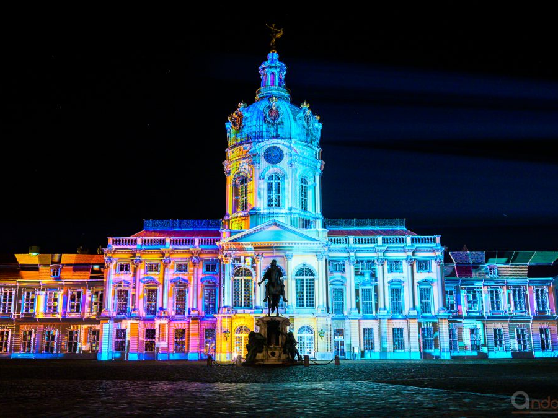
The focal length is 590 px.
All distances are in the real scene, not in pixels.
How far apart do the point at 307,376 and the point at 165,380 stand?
5638 millimetres

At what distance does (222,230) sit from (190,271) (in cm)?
527

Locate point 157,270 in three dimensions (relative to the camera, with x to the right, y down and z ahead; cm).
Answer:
(-1212, 620, 5882)

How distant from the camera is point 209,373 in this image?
27368mm

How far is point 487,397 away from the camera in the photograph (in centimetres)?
1506

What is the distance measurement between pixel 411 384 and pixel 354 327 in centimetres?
3900

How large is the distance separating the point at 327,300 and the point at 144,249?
18790mm

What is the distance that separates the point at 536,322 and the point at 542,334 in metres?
1.39

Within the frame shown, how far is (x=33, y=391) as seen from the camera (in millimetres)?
17976

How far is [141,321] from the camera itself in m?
57.4

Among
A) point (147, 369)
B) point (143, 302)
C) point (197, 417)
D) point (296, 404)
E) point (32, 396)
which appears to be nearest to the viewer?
point (197, 417)

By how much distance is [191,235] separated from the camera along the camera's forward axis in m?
63.3

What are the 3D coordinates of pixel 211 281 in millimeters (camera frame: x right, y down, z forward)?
(-6647, 7166, 58140)

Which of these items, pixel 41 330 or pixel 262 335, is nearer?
pixel 262 335

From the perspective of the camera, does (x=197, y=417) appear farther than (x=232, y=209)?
No

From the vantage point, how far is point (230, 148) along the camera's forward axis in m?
63.0

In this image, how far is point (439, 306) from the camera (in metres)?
58.2

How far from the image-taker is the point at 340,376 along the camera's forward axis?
80.8 ft

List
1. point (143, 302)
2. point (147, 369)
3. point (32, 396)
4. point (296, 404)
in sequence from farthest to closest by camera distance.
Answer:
1. point (143, 302)
2. point (147, 369)
3. point (32, 396)
4. point (296, 404)

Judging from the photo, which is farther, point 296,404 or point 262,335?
point 262,335

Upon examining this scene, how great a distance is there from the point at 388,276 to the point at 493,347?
1371cm

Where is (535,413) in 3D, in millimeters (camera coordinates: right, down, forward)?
(5082, 4046, 11686)

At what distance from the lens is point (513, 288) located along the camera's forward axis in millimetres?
62717
